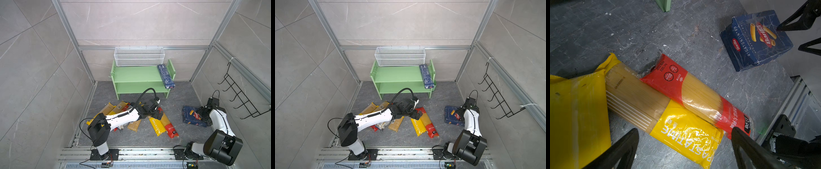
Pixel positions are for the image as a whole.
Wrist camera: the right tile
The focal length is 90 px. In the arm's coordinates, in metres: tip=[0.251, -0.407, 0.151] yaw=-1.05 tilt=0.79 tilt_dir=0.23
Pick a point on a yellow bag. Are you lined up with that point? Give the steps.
Yellow bag: at (682, 136)
Spot straight below the gripper: (669, 121)
Error right in the picture ≈ 0.028 m
Error up in the picture ≈ -0.028 m
Picture right, in the arm's axes = (cos(yaw), sin(yaw)) = (cos(-1.05), sin(-1.05)) = (0.498, -0.867)
Picture up, in the arm's axes = (-sin(yaw), cos(yaw)) = (0.867, 0.498)
Move = error right × picture right + error up × picture up = 0.028 × (0.498, -0.867) + (-0.028) × (0.867, 0.498) = (-0.010, -0.038) m
Goal = tip + move = (0.251, -0.407) + (-0.010, -0.038) = (0.241, -0.445) m
Length of the move = √((-0.010)² + (-0.038)²) = 0.039 m
Lined up (within 0.02 m)? 0.039 ≥ 0.02, so no
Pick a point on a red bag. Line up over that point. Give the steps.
Red bag: at (696, 93)
Spot straight below the gripper: (669, 121)
Error right in the picture ≈ 0.059 m
Error up in the picture ≈ 0.055 m
Picture right, in the arm's axes = (cos(yaw), sin(yaw)) = (cos(-1.05), sin(-1.05)) = (0.498, -0.867)
Picture up, in the arm's axes = (-sin(yaw), cos(yaw)) = (0.867, 0.498)
Move = error right × picture right + error up × picture up = 0.059 × (0.498, -0.867) + 0.055 × (0.867, 0.498) = (0.077, -0.024) m
Goal = tip + move = (0.251, -0.407) + (0.077, -0.024) = (0.328, -0.431) m
Length of the move = √(0.077² + (-0.024)²) = 0.081 m
Lined up to begin with (within 0.02 m)? 0.081 ≥ 0.02, so no
